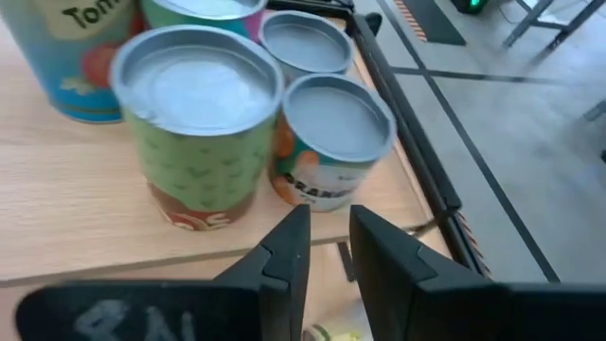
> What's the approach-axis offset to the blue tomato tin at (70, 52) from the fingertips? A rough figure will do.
7 cm
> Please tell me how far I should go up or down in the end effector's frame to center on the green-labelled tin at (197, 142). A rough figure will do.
Up 3 cm
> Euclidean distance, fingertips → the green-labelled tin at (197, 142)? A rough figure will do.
5 cm
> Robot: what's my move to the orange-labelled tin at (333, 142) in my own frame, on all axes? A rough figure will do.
Right 1 cm / up 1 cm / forward 6 cm
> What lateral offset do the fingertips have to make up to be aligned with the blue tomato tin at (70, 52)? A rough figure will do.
Left 13 cm
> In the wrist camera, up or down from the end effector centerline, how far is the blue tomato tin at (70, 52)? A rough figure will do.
Up 6 cm
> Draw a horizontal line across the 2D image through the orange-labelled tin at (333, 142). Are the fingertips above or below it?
Below
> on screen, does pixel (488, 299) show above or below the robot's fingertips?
Below
